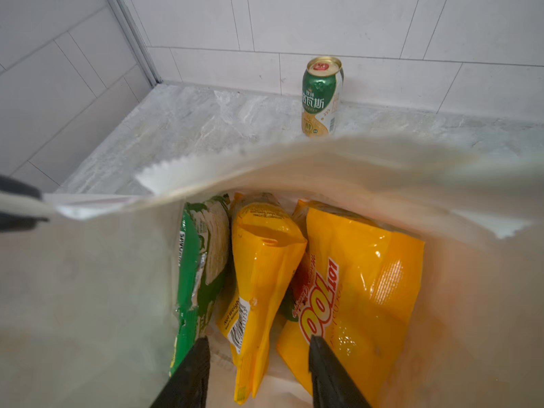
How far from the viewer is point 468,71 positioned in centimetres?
42.9

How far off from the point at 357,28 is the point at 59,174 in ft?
2.32

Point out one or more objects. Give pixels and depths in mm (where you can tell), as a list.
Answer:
- wide yellow packet (364,282): 132 mm
- green packet (199,261)
- paper bag (50,299)
- narrow yellow packet (264,269)

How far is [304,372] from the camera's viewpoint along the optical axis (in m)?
0.17

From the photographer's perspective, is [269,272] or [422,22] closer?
[269,272]

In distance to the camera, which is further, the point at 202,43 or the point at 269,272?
the point at 202,43

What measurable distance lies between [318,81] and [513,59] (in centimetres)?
30.5

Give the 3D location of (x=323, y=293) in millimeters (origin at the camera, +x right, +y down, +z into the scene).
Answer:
(35, 58, 157)

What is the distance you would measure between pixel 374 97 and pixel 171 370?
0.56 m

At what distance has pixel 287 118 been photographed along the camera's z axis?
1.672 feet

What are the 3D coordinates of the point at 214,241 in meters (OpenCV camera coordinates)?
(-0.045, 0.028, 0.173)

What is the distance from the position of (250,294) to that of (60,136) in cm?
64.6

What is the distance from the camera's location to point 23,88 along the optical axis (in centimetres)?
45.2

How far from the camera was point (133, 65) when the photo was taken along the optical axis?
2.120 feet

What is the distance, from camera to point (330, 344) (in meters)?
0.15

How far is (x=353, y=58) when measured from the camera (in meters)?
0.48

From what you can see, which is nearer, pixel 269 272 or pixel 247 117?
pixel 269 272

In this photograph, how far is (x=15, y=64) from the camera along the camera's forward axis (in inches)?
17.15
